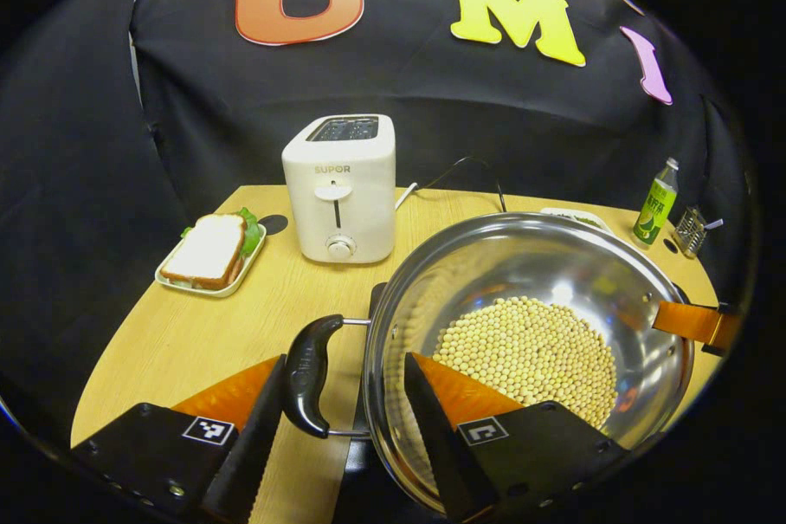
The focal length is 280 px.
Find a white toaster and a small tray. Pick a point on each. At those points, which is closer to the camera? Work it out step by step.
White toaster: pixel (339, 155), depth ≈ 24.1 cm
Small tray: pixel (223, 292), depth ≈ 28.1 cm
Comparison: 24.1 < 28.1
Answer: white toaster
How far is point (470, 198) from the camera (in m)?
0.47
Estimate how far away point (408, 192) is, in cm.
46.9
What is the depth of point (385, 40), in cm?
39.2
